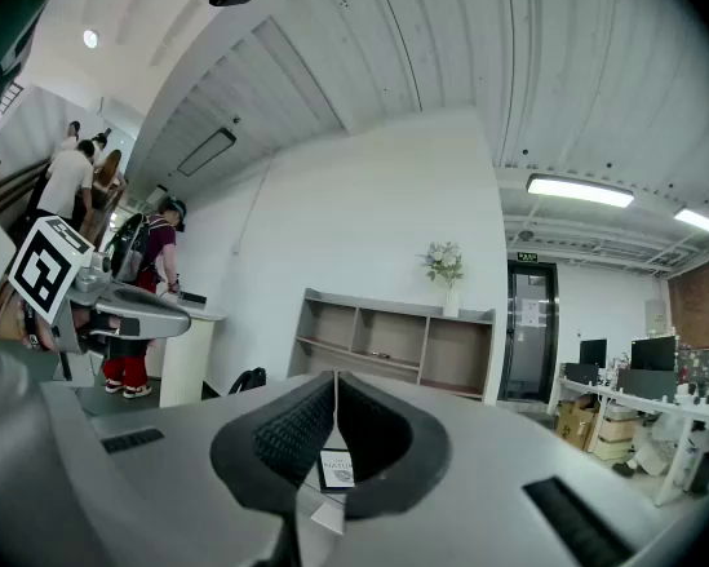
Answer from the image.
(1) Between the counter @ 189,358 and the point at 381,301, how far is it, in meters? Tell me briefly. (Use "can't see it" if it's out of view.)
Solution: Around 1.30 m, point to point.
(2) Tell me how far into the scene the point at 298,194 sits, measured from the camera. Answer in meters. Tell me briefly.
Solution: Approximately 1.51 m.
